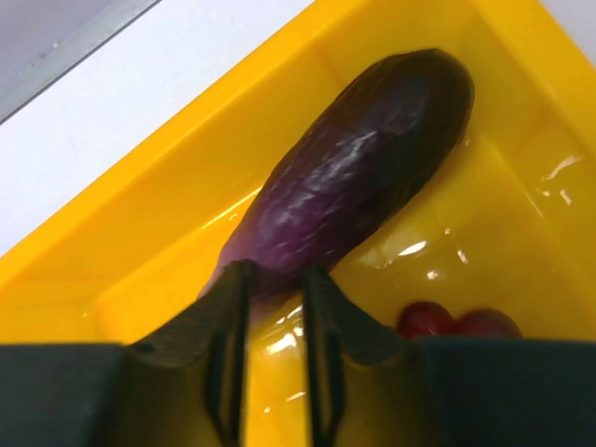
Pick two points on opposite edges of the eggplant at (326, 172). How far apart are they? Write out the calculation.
True size ≈ 3.9 cm
Edge pixels: (295, 144), (381, 223)
Apparent size = √((381 − 295)² + (223 − 144)²) = 117 px
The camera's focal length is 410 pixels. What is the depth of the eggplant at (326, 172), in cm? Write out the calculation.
Distance = focal length × true size / apparent size = 410 × 3.9 / 117 = 13.7 cm
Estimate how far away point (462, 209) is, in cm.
15.3
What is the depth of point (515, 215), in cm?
14.7
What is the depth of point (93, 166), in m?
0.236
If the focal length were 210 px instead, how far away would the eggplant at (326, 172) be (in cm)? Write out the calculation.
Distance = focal length × true size / apparent size = 210 × 3.9 / 117 = 7.0 cm
